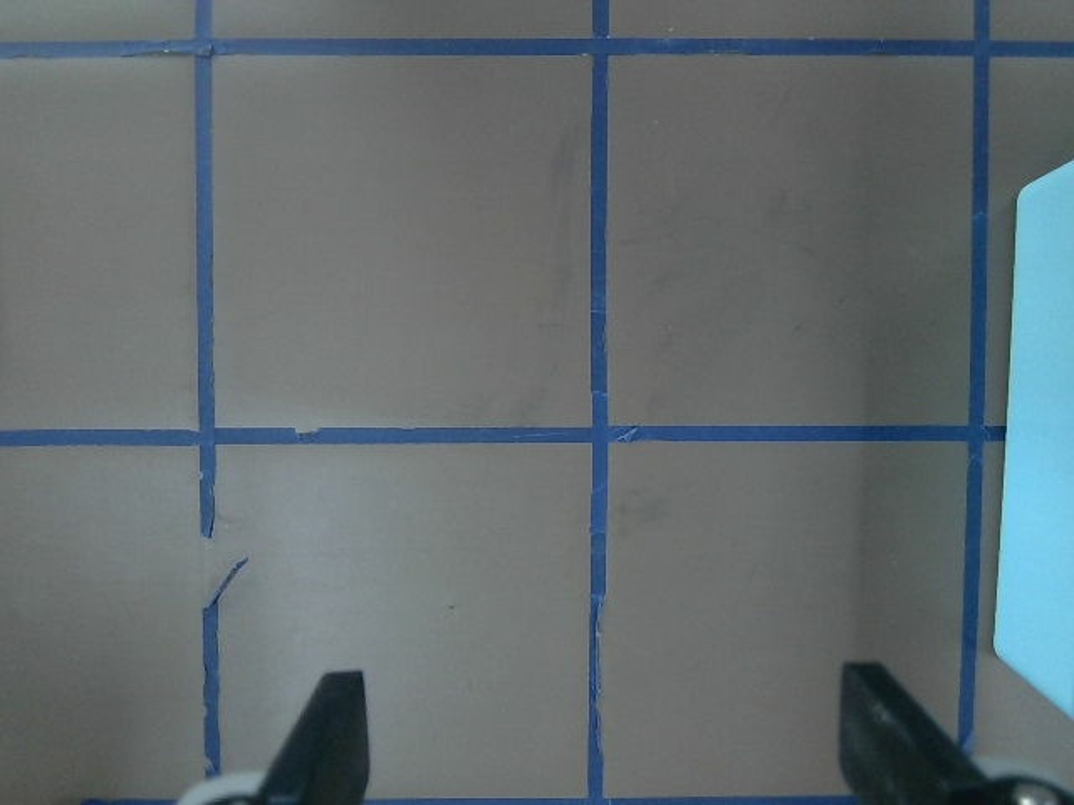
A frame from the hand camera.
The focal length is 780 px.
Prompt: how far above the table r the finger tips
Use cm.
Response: 32.9 centimetres

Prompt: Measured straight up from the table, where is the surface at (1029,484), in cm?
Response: 2.8 centimetres

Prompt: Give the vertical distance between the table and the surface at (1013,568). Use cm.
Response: 1.7 centimetres

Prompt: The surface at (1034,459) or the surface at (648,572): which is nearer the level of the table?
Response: the surface at (648,572)

